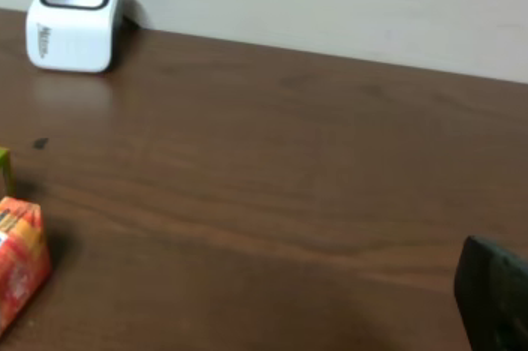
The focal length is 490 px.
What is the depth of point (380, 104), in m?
0.50
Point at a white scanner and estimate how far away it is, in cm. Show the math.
Position in the image: (74, 18)
Opposite edges: (28, 11), (118, 19)
Span in the image = √((118 − 28)² + (19 − 11)²) = 90 px
Actual span ≈ 9.1 cm
Depth = focal length × actual span / span in the image = 490 × 9.1 / 90 = 49.5 cm
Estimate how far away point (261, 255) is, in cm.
31.5
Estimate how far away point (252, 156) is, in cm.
40.6
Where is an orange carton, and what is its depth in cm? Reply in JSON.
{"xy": [3, 248], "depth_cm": 23.9}
